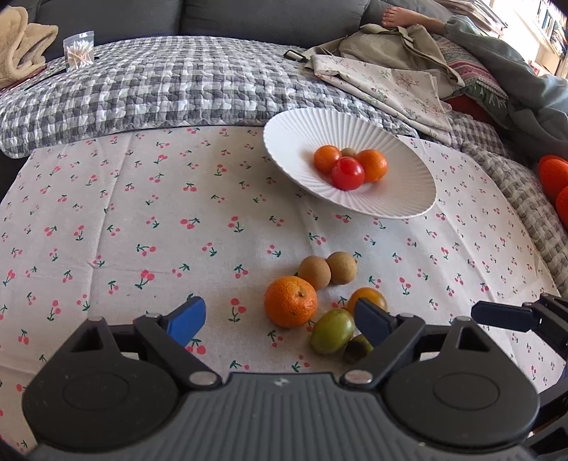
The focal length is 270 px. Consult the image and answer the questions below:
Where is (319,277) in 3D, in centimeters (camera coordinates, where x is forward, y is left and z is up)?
(19.9, -3.0, -3.0)

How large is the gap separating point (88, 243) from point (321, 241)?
0.722 ft

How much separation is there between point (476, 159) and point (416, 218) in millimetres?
315

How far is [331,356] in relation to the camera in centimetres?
17.7

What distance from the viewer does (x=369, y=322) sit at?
119mm

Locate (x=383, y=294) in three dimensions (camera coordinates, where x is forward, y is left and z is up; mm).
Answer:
(221, -93, -50)

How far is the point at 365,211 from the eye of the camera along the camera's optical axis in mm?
236

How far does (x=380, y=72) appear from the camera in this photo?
1.667 ft

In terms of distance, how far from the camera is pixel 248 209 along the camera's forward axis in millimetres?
253

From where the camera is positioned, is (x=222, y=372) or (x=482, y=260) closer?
(x=222, y=372)

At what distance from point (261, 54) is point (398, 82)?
0.328 metres

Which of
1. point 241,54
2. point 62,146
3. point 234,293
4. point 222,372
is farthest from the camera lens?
point 241,54

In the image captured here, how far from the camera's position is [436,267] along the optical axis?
0.825ft

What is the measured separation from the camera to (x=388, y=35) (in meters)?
0.570

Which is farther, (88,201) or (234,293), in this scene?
(88,201)

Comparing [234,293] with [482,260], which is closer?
[234,293]

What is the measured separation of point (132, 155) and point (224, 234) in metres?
0.173

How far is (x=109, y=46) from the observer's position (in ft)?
1.571

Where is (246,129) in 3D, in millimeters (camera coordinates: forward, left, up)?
(345, 47, 151)

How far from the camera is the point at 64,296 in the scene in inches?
6.33

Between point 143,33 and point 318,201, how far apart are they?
0.795m

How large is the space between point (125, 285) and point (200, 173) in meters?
0.147

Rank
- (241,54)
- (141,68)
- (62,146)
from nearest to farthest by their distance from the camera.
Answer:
(62,146) → (141,68) → (241,54)
